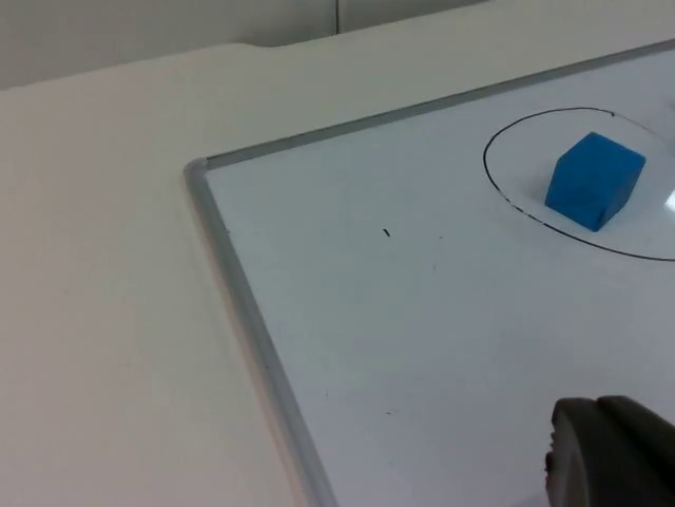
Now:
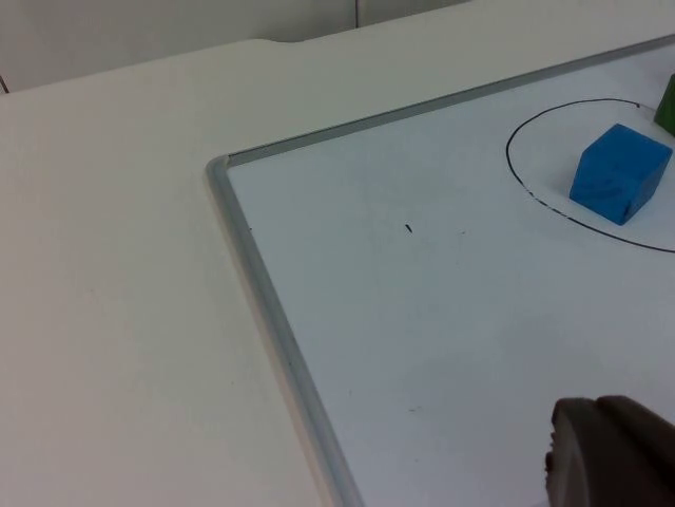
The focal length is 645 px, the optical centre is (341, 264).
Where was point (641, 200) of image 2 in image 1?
[615, 207]
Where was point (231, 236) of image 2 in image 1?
[208, 239]
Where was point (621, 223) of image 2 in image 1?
[596, 229]
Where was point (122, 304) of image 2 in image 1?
[96, 307]
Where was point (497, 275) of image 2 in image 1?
[473, 280]
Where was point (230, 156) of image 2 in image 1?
[208, 159]
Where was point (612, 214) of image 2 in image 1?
[586, 221]
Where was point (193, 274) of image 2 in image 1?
[169, 276]
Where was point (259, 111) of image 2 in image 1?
[239, 114]
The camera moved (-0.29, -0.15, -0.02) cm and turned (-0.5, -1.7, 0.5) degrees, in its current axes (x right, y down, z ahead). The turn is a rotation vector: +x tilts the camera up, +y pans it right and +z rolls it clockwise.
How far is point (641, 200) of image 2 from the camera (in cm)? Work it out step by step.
Match in image 1: (615, 207)
Lens distortion: small
Corrected for the turn = (615, 207) rotated by (0.5, 1.7, -0.5) degrees = (638, 198)
Shift in x = 638 - 641 = -3 px, too small to triangulate
Depth by eye ≈ 51.6 cm
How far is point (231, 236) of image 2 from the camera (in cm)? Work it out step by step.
Match in image 1: (208, 239)
Lens distortion: small
Corrected for the turn = (208, 239) rotated by (0.5, 1.7, -0.5) degrees = (228, 235)
Shift in x = 228 - 231 = -3 px, too small to triangulate
Depth by eye ≈ 52.8 cm
